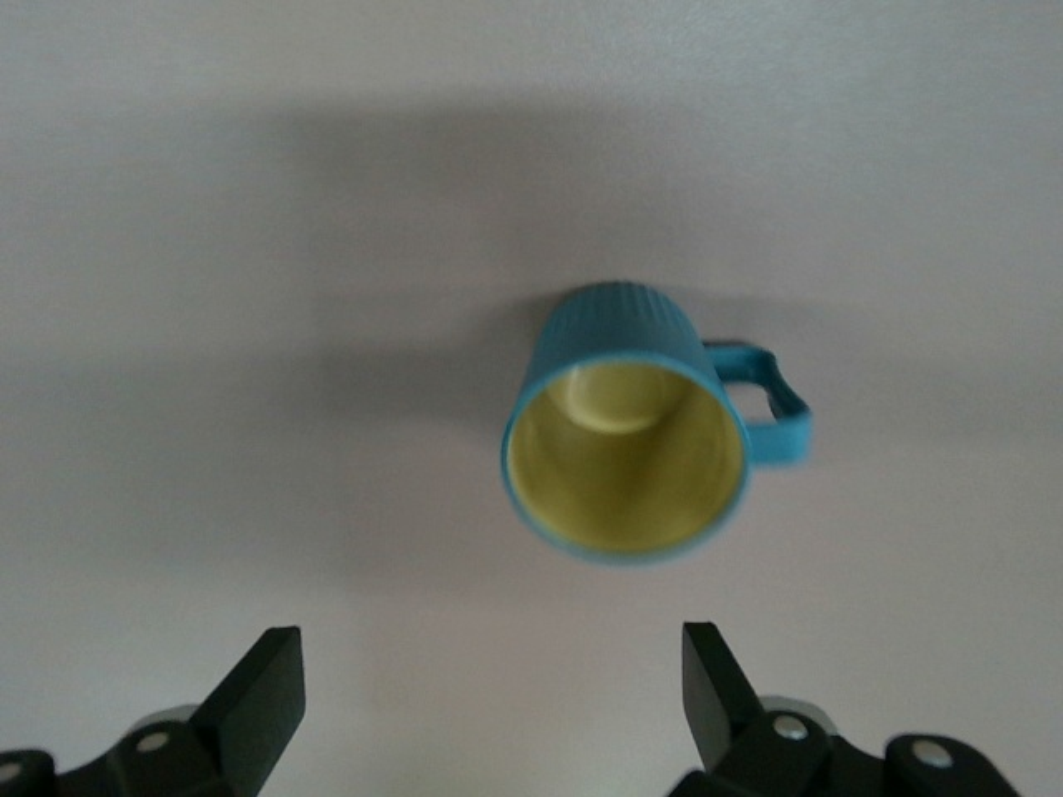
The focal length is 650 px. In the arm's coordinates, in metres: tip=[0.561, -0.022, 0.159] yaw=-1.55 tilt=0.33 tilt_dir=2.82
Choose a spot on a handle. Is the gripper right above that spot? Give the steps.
Handle: at (784, 440)
Where the gripper would land: (527, 477)
Offset right in the image ~ 0.098 m
Offset up in the image ~ 0.003 m
Image right, in the arm's axes = (cos(yaw), sin(yaw)) = (cos(-1.55), sin(-1.55)) = (0.021, -1.000)
Image up, in the arm's axes = (-sin(yaw), cos(yaw)) = (1.000, 0.021)
Move = offset right * image right + offset up * image up = 0.098 * (0.021, -1.000) + 0.003 * (1.000, 0.021) = (0.005, -0.098) m
Goal = tip + move = (0.561, -0.022) + (0.005, -0.098) = (0.566, -0.120) m
Distance to move = sqrt(0.005**2 + (-0.098)**2) = 0.098 m
Lined up (within 0.02 m)? 0.098 >= 0.02, so no
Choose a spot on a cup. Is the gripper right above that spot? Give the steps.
Cup: at (628, 449)
Where the gripper would land: (527, 477)
Offset right in the image ~ 0.040 m
Offset up in the image ~ -0.021 m (measured parallel to the ground, though from here the point appears above the landing spot)
Image right, in the arm's axes = (cos(yaw), sin(yaw)) = (cos(-1.55), sin(-1.55)) = (0.021, -1.000)
Image up, in the arm's axes = (-sin(yaw), cos(yaw)) = (1.000, 0.021)
Move = offset right * image right + offset up * image up = 0.040 * (0.021, -1.000) + (-0.021) * (1.000, 0.021) = (-0.020, -0.040) m
Goal = tip + move = (0.561, -0.022) + (-0.020, -0.040) = (0.541, -0.062) m
Distance to move = sqrt((-0.020)**2 + (-0.040)**2) = 0.045 m
Lined up (within 0.02 m)? 0.045 >= 0.02, so no
